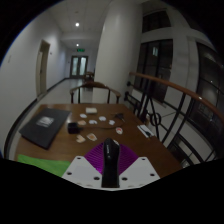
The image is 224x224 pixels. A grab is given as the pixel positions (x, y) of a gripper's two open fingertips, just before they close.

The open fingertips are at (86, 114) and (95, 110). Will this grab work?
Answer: Yes

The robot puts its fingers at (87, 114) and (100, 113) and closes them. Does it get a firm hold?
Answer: No

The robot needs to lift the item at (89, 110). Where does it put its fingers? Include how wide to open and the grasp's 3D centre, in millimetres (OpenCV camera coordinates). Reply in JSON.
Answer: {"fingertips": [[84, 112], [97, 111]], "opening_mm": 83, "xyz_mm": [-133, 0, 540]}

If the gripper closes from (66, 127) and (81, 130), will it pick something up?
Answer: Yes

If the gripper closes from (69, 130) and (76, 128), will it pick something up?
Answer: No

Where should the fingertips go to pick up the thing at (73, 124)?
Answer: [[64, 131], [80, 127]]

